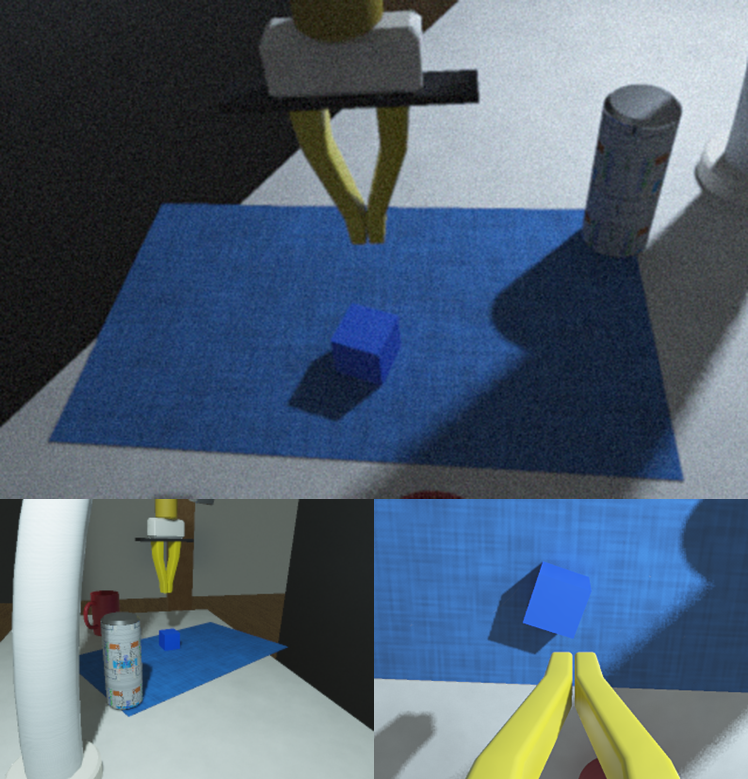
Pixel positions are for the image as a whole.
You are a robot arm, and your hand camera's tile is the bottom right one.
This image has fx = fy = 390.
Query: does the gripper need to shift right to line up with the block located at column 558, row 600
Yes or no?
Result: No
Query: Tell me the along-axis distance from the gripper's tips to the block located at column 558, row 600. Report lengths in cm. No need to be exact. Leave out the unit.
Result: 9
